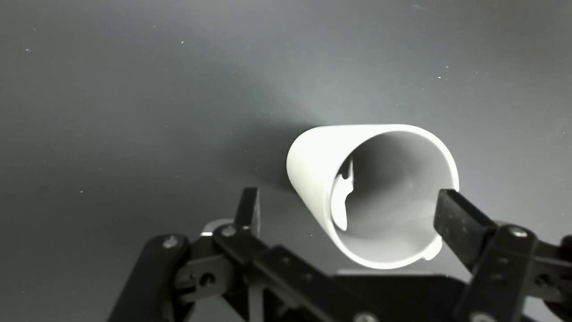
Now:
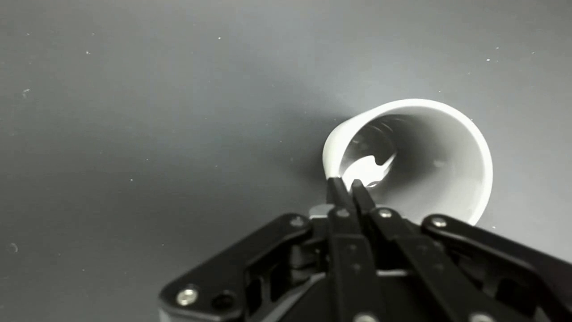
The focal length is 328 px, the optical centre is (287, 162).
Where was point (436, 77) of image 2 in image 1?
[394, 91]
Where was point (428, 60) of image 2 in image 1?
[387, 74]
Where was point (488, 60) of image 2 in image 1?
[438, 76]
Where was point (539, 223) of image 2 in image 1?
hidden
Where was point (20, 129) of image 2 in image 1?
out of view
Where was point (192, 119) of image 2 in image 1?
[152, 128]
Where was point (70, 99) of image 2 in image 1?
[7, 103]
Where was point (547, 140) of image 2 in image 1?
[485, 150]
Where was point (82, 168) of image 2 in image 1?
[22, 181]
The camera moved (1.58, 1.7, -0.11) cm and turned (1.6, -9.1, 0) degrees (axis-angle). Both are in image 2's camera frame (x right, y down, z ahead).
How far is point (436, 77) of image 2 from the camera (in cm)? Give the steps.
Match in image 1: (394, 91)
Lens distortion: small
Corrected for the turn = (394, 91) rotated by (-1.6, 9.1, 0) degrees = (454, 96)
Shift in y = 96 − 77 = 19 px
Pixels from centre = 96 − 162 = -66 px
Depth = (focal length × move down − pixels from centre × move ahead) ÷ shift = (328 × 1.7 − (-66) × (-0.11)) ÷ 19 = (557.6 − 7.26) ÷ 19 = 550.34 ÷ 19 = 29.0 cm
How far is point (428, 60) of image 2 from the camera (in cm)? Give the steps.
Match in image 1: (387, 74)
Lens distortion: small
Corrected for the turn = (387, 74) rotated by (-1.6, 9.1, 0) degrees = (446, 78)
Shift in x = 446 − 428 = 18 px
Pixels from centre = 446 − 287 = 159 px
Depth = (focal length × move right − pixels from centre × move ahead) ÷ shift = (328 × 1.58 − 159 × (-0.11)) ÷ 18 = (518.24 − (-17.49)) ÷ 18 = 535.73 ÷ 18 = 29.8 cm
